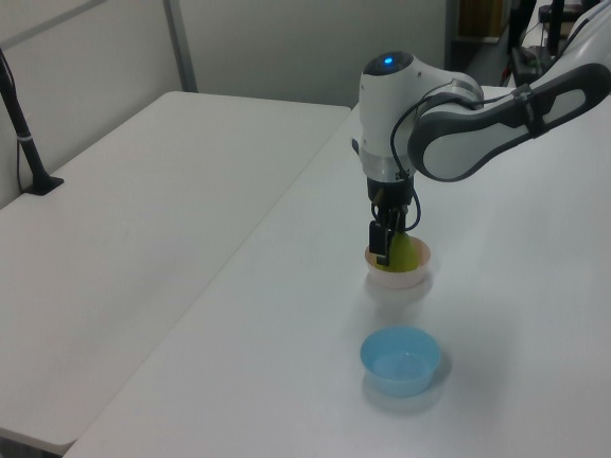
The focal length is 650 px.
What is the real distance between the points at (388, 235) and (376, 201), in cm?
6.5
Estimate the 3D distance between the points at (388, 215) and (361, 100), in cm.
19.8
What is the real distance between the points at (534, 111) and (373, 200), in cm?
30.4
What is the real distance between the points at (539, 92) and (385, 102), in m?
0.205
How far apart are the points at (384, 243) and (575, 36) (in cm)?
39.9
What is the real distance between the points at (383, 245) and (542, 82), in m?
0.351
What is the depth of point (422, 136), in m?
0.827
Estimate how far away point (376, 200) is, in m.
1.010
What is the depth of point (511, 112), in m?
0.791
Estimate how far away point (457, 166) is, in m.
0.830
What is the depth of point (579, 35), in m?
0.788
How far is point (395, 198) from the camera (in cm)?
99.6
